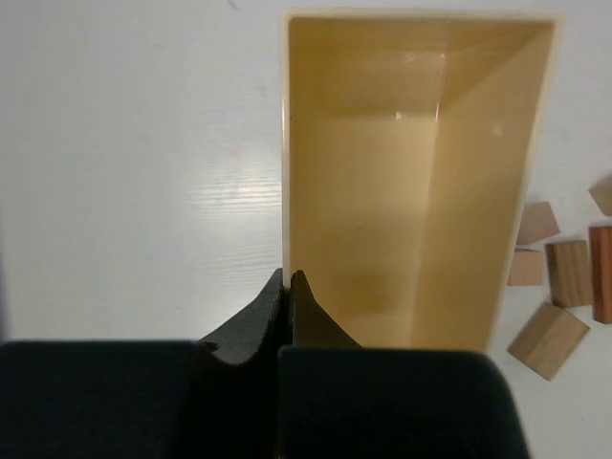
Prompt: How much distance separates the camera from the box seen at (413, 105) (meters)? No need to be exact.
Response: 0.17 meters

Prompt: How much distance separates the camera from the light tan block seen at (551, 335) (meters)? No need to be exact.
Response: 0.32 meters

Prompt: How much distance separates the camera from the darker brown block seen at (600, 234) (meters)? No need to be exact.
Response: 0.33 meters

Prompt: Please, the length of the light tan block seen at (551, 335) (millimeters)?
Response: 58 millimeters

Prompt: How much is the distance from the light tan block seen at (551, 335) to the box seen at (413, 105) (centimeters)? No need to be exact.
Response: 27 centimeters

